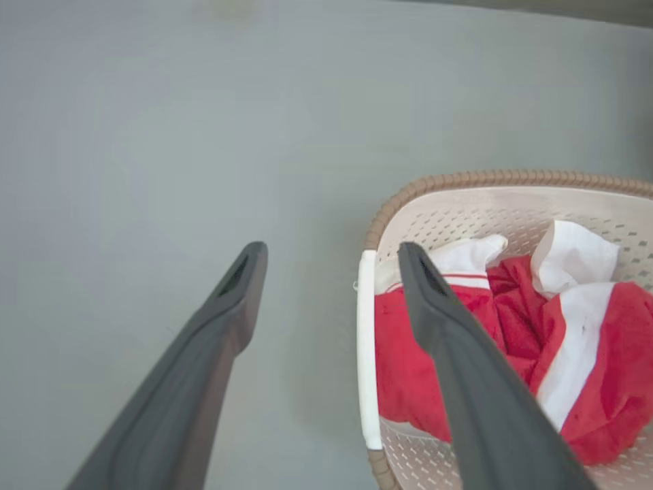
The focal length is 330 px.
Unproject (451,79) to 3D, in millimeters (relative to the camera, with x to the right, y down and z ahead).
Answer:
(165, -217, 425)

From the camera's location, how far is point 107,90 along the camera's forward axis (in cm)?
38.6

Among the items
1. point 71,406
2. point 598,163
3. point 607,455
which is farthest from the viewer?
point 598,163

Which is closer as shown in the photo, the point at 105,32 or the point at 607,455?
the point at 607,455

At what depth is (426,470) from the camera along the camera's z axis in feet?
0.805

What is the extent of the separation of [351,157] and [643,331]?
0.300m

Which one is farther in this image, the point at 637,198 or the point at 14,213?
the point at 14,213

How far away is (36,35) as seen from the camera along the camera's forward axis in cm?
40.1

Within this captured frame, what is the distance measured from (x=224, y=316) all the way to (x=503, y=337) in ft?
0.859

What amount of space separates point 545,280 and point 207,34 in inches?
18.95

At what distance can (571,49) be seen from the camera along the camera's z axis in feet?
1.502

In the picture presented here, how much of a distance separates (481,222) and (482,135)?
7.11 inches

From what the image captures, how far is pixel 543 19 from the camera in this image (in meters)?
0.470

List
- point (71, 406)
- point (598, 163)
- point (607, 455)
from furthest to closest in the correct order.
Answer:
1. point (598, 163)
2. point (71, 406)
3. point (607, 455)

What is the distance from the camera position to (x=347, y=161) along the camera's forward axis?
38.3cm

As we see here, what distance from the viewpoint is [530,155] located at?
1.318ft

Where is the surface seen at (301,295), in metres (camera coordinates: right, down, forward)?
(-0.025, 0.050, 0.338)

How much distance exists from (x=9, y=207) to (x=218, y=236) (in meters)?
0.234

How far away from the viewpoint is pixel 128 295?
32.6 centimetres

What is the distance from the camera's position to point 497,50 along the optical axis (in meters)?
0.446

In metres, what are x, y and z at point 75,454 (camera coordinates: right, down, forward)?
(-0.225, 0.188, 0.286)

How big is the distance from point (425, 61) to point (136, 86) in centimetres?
37.2

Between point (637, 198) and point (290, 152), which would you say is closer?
point (637, 198)
